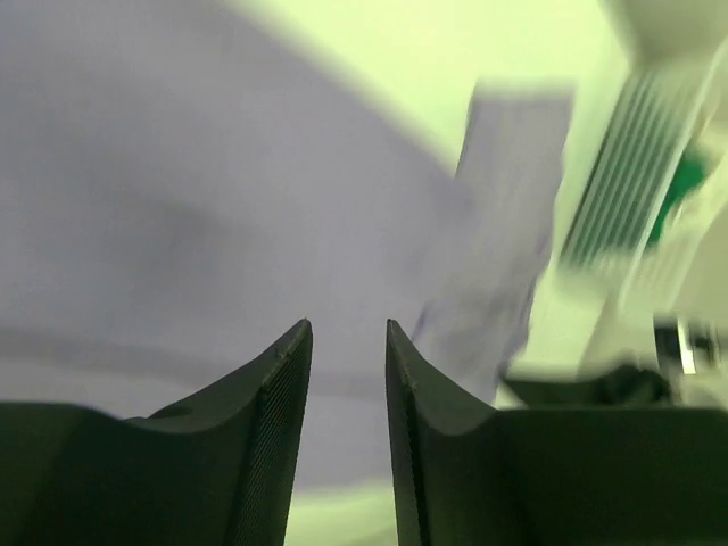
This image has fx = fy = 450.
Q: Compute the depth of the spot at (302, 445) in camera coordinates.
A: The spot at (302, 445) sits about 16 inches away.
Q: How far are the spot at (224, 137) and the spot at (171, 518) from each other?
A: ~10 inches
Q: How far into the scene is the spot at (224, 137), counting from the camera?
A: The camera is 11 inches from the spot at (224, 137).
